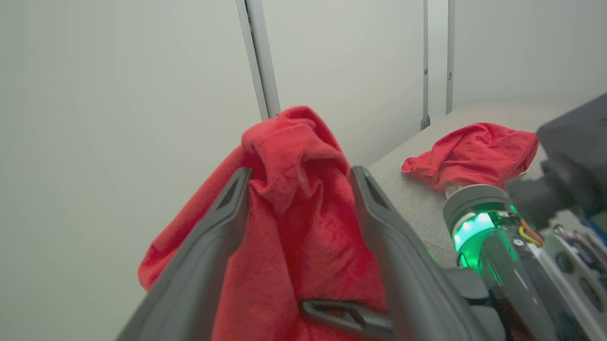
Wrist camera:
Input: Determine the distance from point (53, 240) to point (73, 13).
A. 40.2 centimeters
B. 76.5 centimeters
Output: A
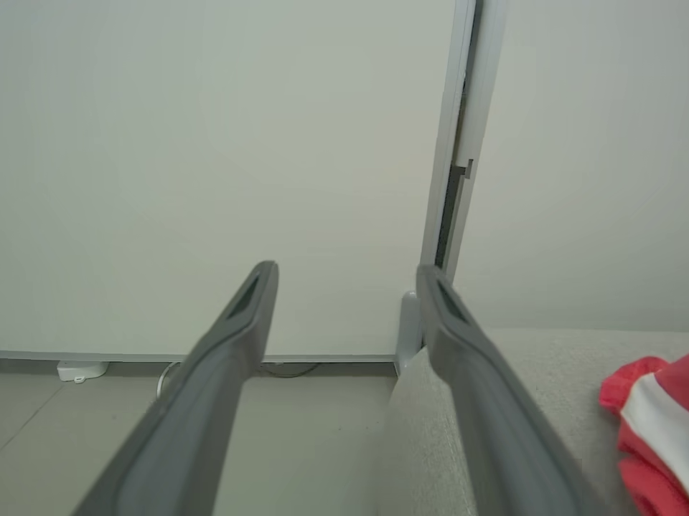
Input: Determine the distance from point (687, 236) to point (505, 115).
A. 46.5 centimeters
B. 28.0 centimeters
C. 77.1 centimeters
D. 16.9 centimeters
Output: A
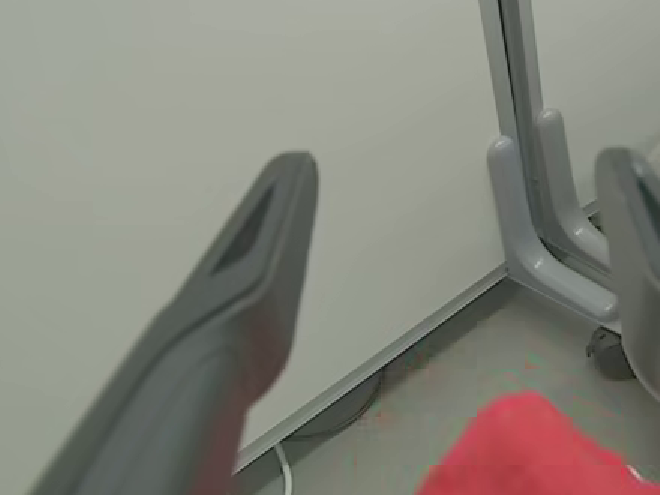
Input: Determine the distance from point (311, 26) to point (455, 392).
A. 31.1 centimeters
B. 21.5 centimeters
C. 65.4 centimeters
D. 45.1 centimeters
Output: D
